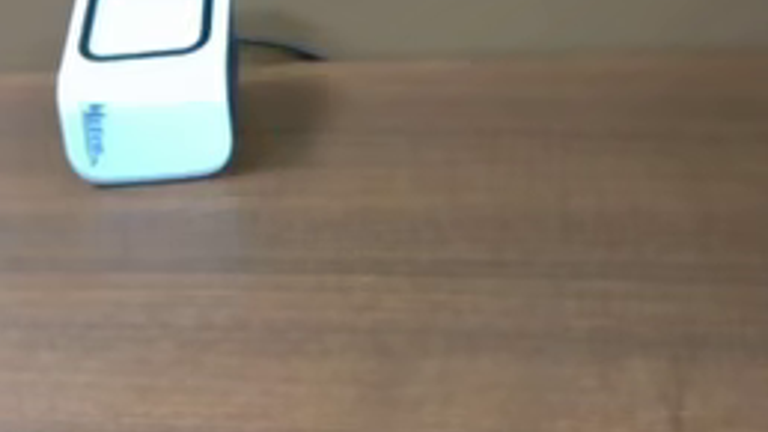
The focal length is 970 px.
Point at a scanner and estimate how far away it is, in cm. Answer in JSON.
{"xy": [150, 70], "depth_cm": 50.5}
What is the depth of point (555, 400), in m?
0.353
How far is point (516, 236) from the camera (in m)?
0.449
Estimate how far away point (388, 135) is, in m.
0.546
